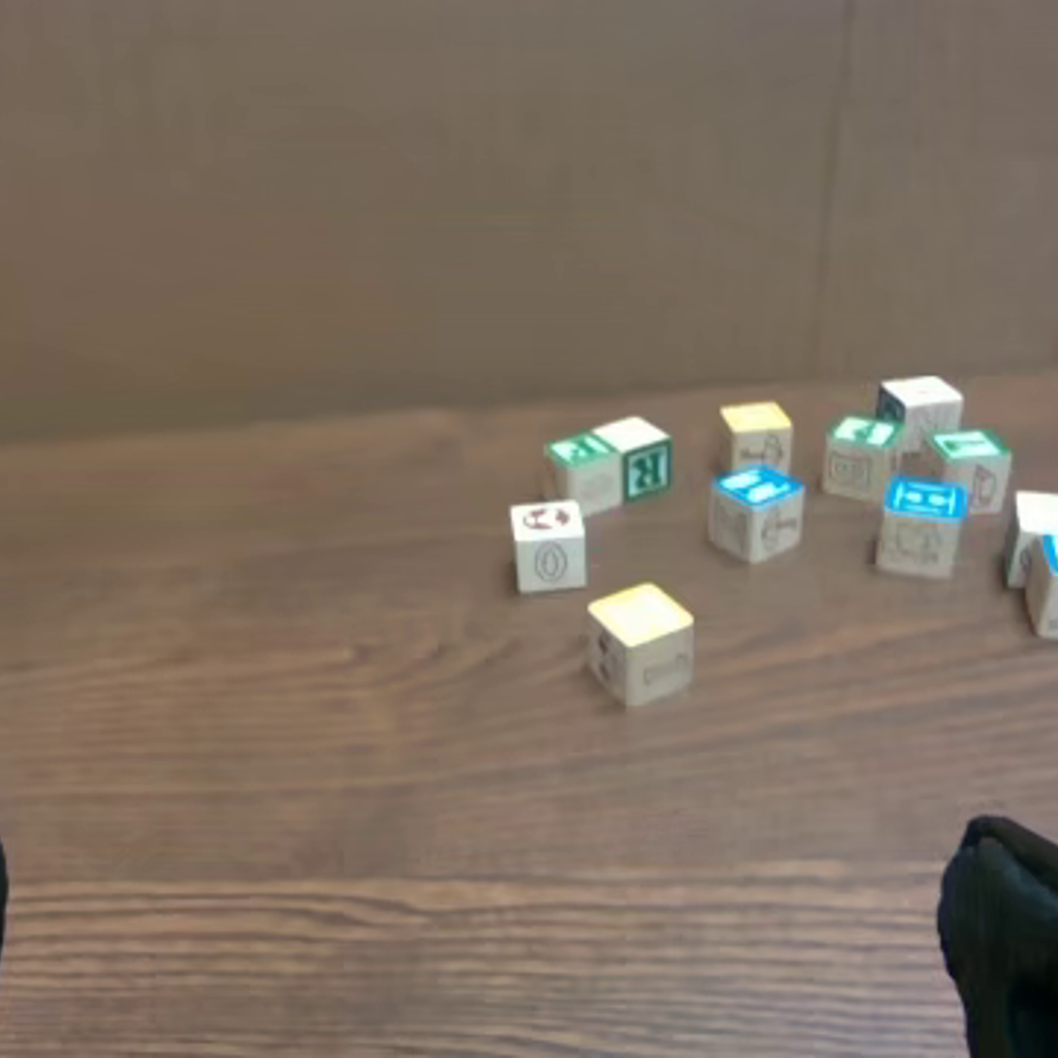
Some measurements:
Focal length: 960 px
Query: Ignore everything else; how wide is the cream cube seen at (636, 618)? Tell me briefly.
Result: Probably around 3.7 centimeters.
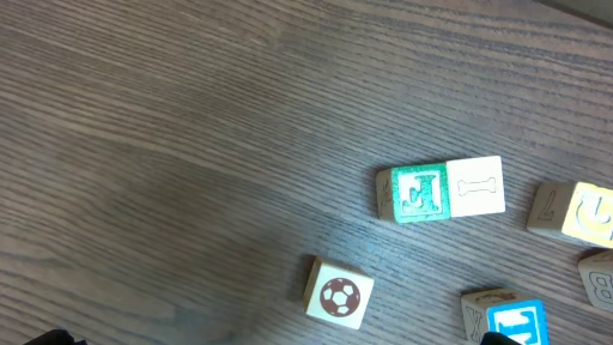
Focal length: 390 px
Query: Ignore everything else; how wide is the ball-marked cube seen at (338, 292)? Tell me briefly.
Result: Probably around 3.3 centimeters.
